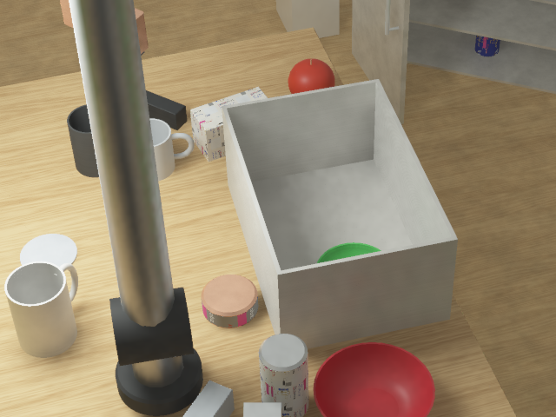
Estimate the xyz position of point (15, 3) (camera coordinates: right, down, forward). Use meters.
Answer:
(-0.779, -0.607, 3.632)

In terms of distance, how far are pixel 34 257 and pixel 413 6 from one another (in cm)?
167.5

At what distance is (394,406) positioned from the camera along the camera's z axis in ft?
5.628

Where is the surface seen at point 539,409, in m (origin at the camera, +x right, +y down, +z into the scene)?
(0.536, 0.412, 2.507)

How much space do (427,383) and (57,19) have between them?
2.201m

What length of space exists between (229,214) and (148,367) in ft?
1.320

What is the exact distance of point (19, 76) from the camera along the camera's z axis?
3373mm

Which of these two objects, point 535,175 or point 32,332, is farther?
point 535,175

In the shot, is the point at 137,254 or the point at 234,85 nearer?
the point at 137,254

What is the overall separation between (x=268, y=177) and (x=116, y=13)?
2.409ft

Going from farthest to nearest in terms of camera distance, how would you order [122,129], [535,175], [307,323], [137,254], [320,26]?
[320,26] > [535,175] > [307,323] > [137,254] > [122,129]

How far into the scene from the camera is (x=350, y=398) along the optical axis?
5.668 ft

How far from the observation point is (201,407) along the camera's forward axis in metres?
1.672

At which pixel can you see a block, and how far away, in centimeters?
[166,110], 215.3 centimeters

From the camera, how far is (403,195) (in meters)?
1.941

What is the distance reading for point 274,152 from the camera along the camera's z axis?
2030mm

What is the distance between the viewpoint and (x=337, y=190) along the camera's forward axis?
2041mm

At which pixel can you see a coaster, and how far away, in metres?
(49, 250), 1.958 metres

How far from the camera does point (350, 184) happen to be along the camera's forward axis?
205.1cm
